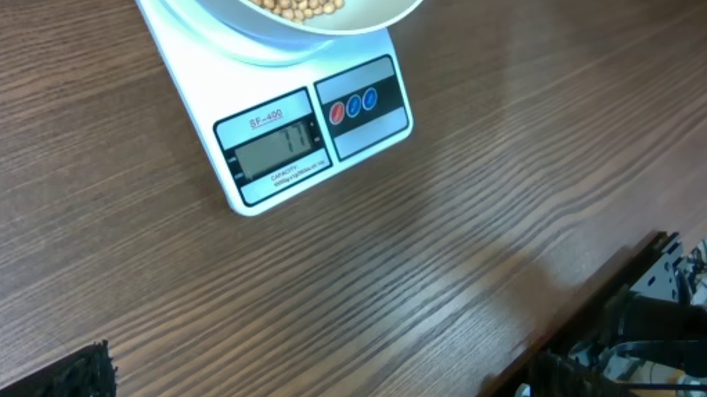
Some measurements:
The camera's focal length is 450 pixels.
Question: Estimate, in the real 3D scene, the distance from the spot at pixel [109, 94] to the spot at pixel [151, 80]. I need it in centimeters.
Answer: 2.4 centimeters

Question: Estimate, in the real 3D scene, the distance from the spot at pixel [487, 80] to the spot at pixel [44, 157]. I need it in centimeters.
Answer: 33.8 centimeters

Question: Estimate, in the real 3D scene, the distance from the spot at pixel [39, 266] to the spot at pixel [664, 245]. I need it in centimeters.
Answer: 59.2 centimeters

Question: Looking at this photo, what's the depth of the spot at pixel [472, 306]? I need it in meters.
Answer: 0.393 meters

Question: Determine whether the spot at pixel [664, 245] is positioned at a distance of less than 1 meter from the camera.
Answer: yes

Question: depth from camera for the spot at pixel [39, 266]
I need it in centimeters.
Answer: 22.8 centimeters

